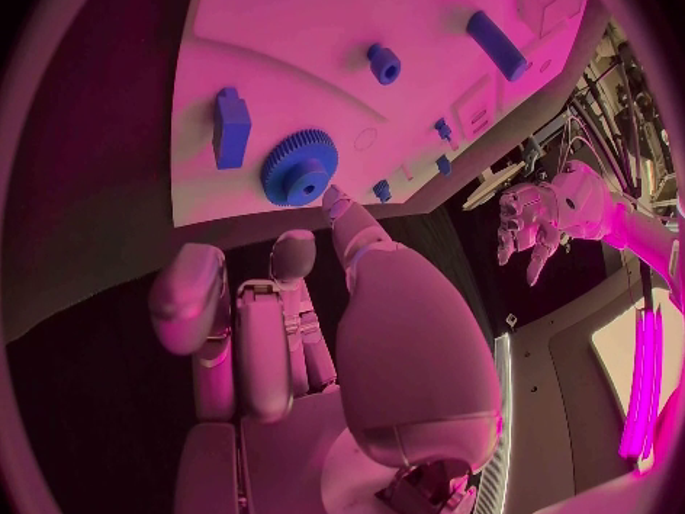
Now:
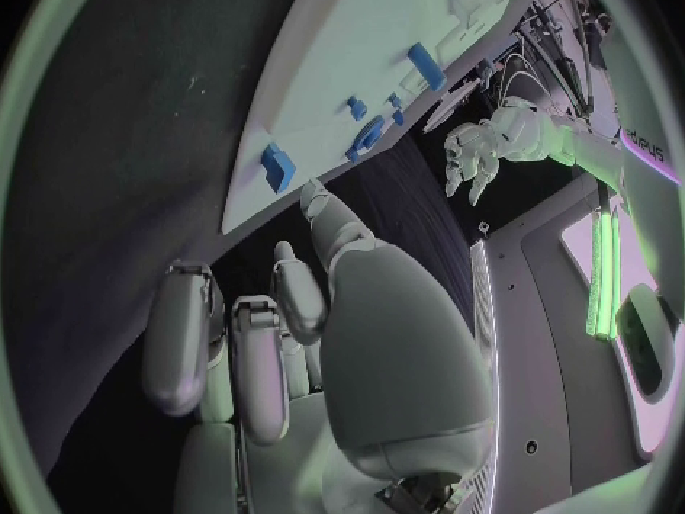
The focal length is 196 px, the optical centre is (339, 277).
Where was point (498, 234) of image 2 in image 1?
[526, 330]
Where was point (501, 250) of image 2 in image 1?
[527, 348]
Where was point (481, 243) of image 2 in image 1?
[506, 336]
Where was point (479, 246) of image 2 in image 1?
[504, 339]
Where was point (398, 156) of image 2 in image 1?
[434, 230]
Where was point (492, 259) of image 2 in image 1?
[517, 356]
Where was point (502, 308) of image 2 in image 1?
[522, 411]
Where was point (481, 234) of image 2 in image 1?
[507, 327]
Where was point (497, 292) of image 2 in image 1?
[517, 392]
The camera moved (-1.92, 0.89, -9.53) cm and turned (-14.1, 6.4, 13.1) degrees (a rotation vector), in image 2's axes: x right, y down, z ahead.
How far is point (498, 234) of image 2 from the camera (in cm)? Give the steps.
In image 1: (526, 330)
Lens distortion: too large to triangulate
Depth by eye: about 226.9 cm
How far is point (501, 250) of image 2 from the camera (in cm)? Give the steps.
In image 1: (527, 348)
Lens distortion: too large to triangulate
Depth by eye: about 207.0 cm
